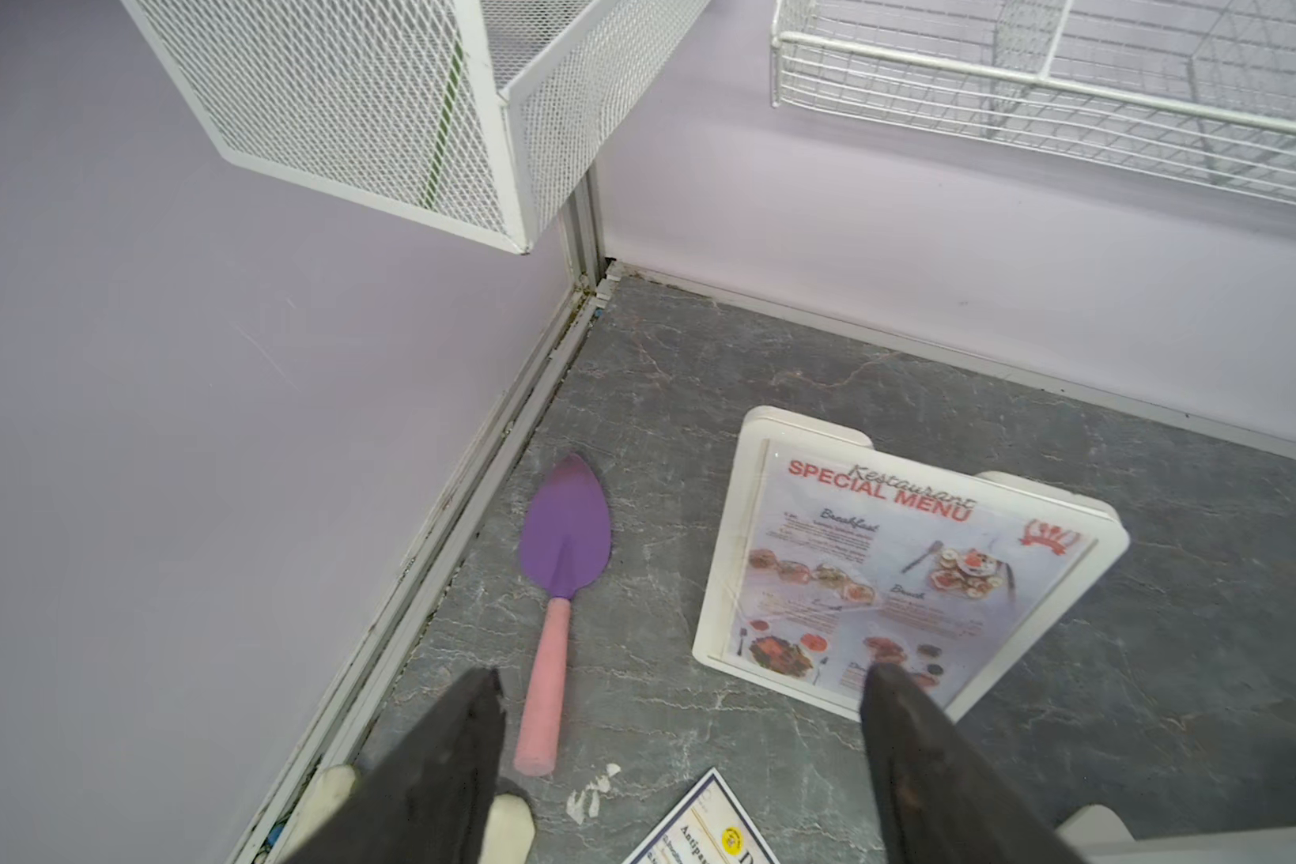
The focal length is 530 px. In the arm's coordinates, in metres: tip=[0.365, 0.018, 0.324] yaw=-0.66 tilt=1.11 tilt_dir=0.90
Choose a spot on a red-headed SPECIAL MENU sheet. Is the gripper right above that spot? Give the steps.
Red-headed SPECIAL MENU sheet: pixel (883, 576)
Where the gripper would land: (658, 789)
Gap right in the picture ~ 0.116 m
Gap up in the picture ~ 0.080 m
Picture right, in the arm's axes = (cos(yaw), sin(yaw)) = (cos(-0.66), sin(-0.66)) = (0.790, -0.613)
Picture up, in the arm's axes = (-sin(yaw), cos(yaw)) = (0.613, 0.790)
Move = gap right * picture right + gap up * picture up = 0.116 * (0.790, -0.613) + 0.080 * (0.613, 0.790) = (0.141, -0.008) m
Target = tip + move = (0.365, 0.018) + (0.141, -0.008) = (0.506, 0.010) m
Length of the move = sqrt(0.141**2 + (-0.008)**2) = 0.141 m
Lined up (within 0.02 m)? 0.141 >= 0.02, so no
